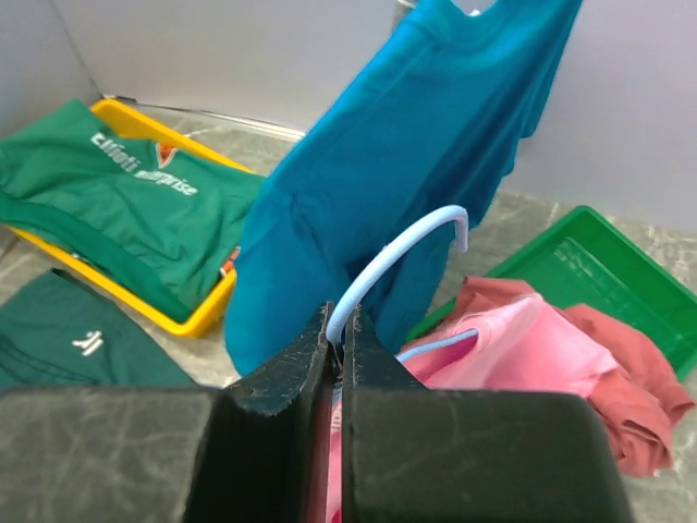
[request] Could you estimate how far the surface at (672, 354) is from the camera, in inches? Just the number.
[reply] 23.0
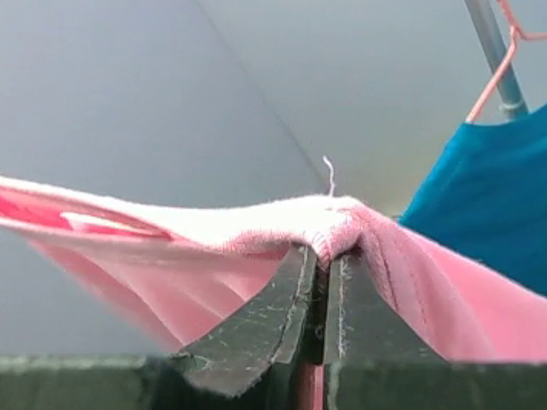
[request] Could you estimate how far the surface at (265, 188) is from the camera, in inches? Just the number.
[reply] 42.3
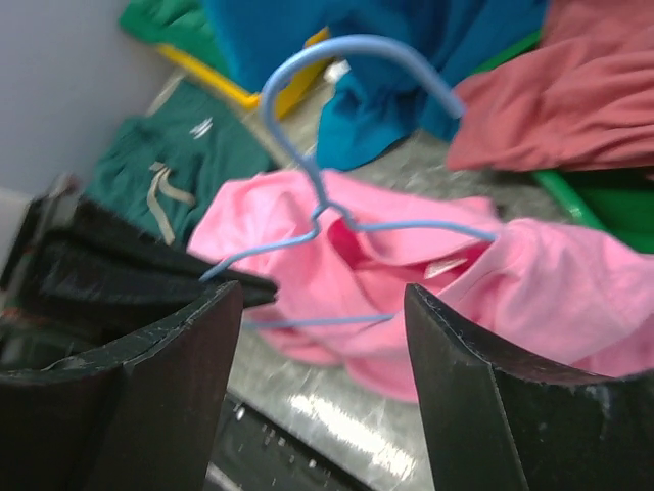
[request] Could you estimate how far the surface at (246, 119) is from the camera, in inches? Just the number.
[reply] 23.2
